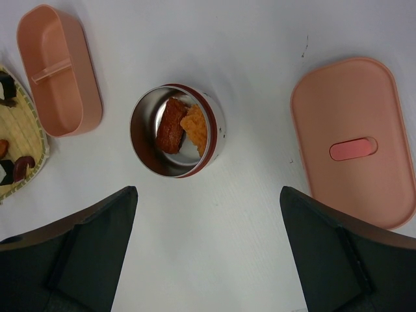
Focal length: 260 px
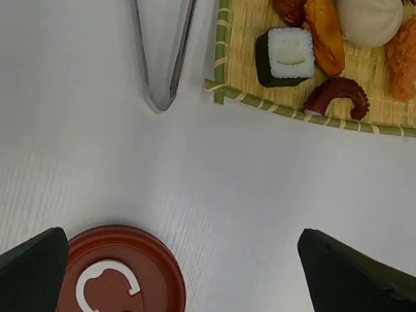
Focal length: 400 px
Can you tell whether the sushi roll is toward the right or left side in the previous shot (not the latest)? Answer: left
